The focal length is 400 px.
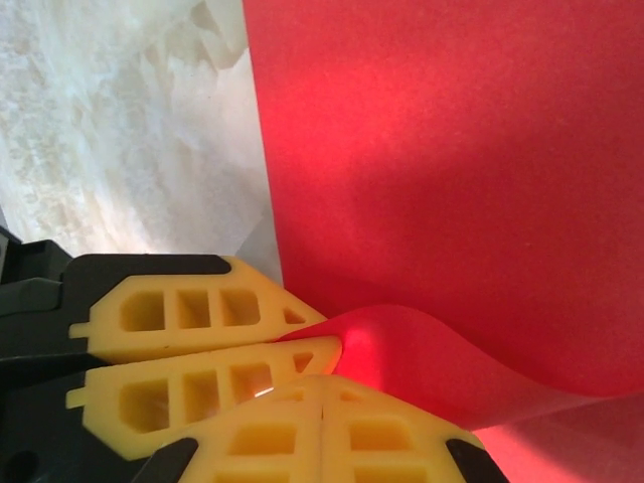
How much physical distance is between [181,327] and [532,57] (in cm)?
8.8

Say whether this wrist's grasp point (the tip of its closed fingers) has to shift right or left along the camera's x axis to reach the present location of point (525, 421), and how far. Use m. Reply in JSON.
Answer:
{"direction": "right", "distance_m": 0.043}

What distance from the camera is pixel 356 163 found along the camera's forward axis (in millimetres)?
94

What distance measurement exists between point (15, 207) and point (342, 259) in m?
0.446

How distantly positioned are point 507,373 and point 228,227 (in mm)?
100

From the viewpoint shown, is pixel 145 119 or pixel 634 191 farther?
pixel 145 119

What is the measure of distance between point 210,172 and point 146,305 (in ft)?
0.201

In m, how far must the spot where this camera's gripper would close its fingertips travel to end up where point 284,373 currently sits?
0.011

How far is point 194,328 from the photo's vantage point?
91 mm

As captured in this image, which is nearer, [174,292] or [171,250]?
[174,292]

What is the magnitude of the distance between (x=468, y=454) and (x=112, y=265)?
0.278 feet

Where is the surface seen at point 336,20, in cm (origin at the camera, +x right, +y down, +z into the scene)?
(0.3, -5.0, 8.6)

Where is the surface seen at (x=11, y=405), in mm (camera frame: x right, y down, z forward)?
(-59, 30, 74)

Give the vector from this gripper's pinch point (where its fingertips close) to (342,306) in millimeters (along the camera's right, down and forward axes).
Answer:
(5, -18, 18)

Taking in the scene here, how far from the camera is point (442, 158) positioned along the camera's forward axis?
3.12 inches

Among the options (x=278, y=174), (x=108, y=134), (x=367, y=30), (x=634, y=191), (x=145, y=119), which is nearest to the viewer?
(x=634, y=191)

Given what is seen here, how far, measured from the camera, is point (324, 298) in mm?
115

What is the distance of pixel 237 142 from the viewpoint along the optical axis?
0.124 meters

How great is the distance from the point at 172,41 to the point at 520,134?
0.385ft

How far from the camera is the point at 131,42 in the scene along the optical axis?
0.496 ft

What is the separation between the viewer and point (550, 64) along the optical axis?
0.063m

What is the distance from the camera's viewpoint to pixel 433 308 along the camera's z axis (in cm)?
9.1

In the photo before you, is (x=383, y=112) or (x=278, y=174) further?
(x=278, y=174)

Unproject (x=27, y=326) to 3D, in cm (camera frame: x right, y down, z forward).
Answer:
(-6.0, 1.6, 7.9)

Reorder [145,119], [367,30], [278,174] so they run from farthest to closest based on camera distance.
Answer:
[145,119]
[278,174]
[367,30]

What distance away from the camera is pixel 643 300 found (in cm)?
6.3

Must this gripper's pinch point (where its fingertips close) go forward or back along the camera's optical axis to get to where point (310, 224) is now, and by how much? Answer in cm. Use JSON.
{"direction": "forward", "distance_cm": 1.7}
